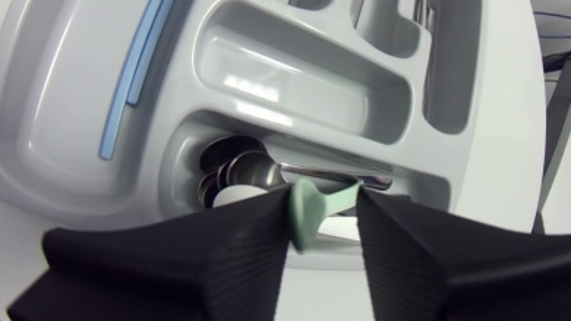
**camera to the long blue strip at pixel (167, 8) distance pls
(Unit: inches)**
The long blue strip at pixel (167, 8) sits about 6.2 inches away.

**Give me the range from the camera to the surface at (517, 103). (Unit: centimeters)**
It's roughly 33.0 centimeters from the lens.

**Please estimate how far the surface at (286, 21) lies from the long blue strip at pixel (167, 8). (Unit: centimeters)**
approx 6.8 centimeters

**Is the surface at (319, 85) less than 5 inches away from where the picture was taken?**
Nope

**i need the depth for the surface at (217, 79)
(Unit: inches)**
About 6.6 inches from the camera.

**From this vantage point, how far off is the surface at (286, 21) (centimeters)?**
Maybe 14.8 centimeters.

